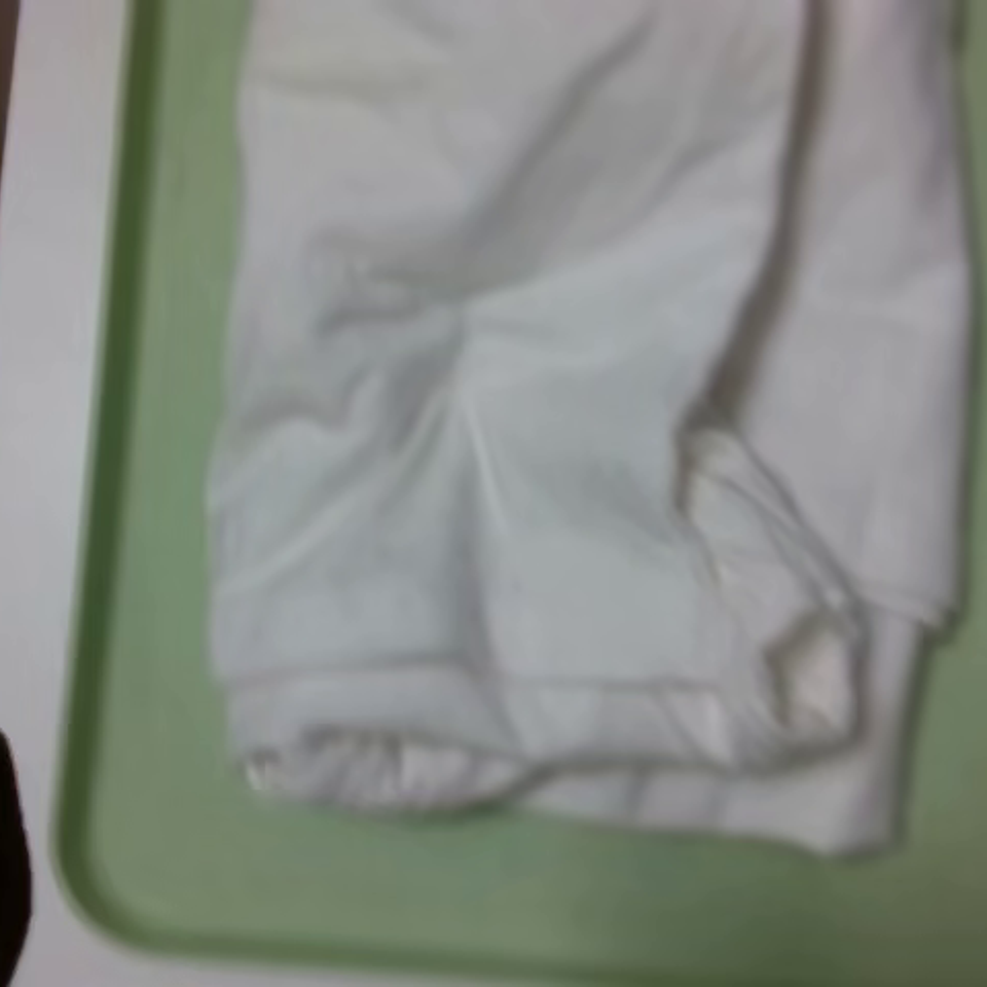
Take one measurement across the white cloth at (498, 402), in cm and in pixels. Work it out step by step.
Actual size: about 17.6 cm
Edge pixels: (228, 386), (959, 431)
Size in the image = sqrt((959 - 228)^2 + (431 - 386)^2) = 732 px
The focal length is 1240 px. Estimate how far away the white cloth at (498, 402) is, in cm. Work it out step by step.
Depth = focal length * actual size / size in the image = 1240 * 17.6 / 732 = 29.8 cm
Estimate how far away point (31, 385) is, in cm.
32.3
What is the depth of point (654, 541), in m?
0.286
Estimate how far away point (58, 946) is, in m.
0.311
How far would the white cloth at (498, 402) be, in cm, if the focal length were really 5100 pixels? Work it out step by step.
Depth = focal length * actual size / size in the image = 5100 * 17.6 / 732 = 122.6 cm
